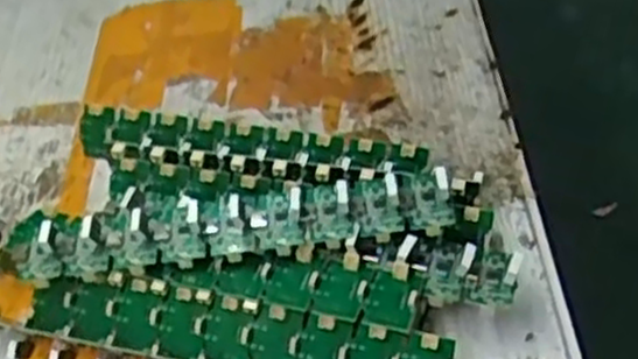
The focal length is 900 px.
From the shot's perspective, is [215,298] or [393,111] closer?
[215,298]

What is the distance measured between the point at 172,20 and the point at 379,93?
0.152 metres

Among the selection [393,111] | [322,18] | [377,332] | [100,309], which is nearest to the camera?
[377,332]

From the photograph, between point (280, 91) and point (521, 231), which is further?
point (280, 91)

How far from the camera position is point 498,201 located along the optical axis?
446mm

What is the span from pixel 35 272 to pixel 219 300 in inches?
3.32

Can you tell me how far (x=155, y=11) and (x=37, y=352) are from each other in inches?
10.13

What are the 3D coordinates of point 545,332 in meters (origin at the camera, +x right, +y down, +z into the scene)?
(0.099, 0.067, 0.395)

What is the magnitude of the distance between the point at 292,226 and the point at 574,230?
3.112 feet

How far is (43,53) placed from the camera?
57.7 cm

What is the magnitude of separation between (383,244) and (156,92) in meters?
0.205

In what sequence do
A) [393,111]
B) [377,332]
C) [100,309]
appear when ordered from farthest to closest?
[393,111] > [100,309] > [377,332]

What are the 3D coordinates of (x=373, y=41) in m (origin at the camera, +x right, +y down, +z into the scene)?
(0.033, -0.084, 0.544)

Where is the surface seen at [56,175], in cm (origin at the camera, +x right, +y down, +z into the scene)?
(-14.4, -0.2, 49.8)

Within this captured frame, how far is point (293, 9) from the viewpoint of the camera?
22.44 inches

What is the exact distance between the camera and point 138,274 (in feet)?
1.317

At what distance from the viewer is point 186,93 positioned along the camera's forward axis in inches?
20.85

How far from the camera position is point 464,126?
486 mm

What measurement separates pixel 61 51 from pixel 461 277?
0.319 metres

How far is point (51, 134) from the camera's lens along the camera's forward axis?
521 millimetres

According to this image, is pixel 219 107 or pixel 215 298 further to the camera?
pixel 219 107

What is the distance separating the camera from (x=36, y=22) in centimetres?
60.0

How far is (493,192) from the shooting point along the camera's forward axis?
44.9 cm
